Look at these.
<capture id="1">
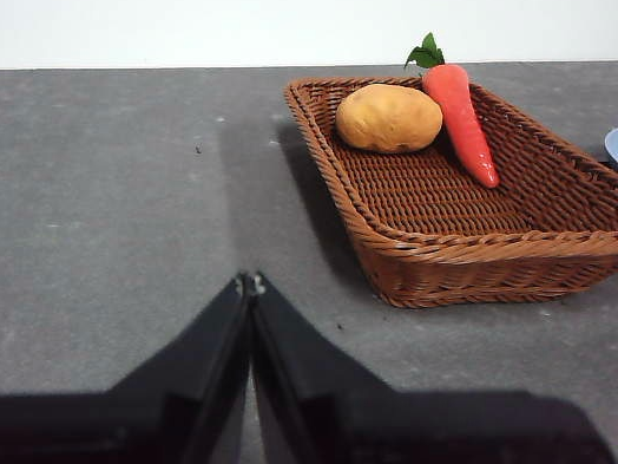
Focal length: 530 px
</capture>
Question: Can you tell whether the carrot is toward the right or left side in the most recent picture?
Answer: right

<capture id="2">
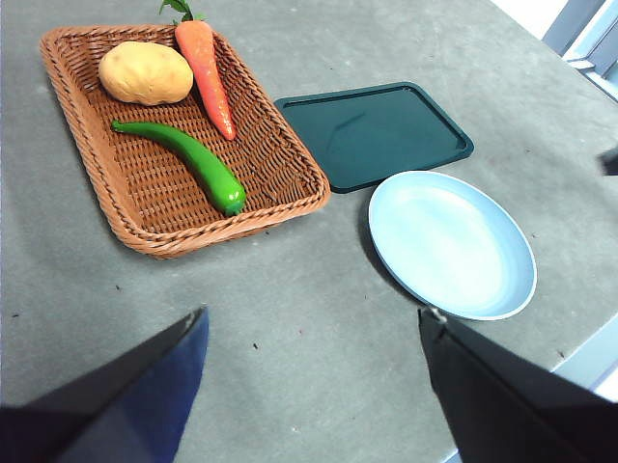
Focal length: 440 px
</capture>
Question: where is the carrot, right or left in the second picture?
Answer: left

